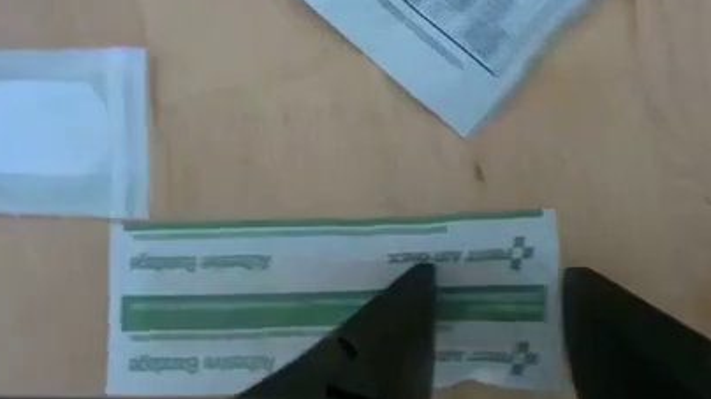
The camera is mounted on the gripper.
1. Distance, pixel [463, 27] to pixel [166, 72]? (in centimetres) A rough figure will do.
About 5 cm
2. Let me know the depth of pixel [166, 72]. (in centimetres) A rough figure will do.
About 11 cm
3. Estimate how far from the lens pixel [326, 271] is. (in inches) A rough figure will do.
About 4 in
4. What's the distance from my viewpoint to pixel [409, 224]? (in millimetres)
About 93 mm
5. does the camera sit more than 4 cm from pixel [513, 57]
Yes
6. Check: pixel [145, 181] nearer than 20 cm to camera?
Yes
